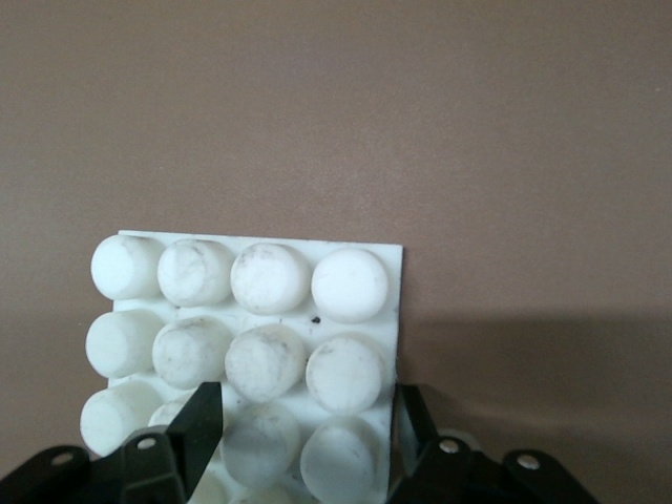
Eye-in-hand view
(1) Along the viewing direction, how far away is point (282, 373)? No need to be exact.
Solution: 15cm.
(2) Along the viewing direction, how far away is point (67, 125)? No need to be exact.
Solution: 20cm.
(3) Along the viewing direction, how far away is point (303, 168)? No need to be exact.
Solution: 17cm.
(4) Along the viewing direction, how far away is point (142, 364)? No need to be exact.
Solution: 17cm.
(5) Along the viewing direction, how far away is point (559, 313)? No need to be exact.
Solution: 14cm.
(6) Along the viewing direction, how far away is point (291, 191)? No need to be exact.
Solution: 17cm.
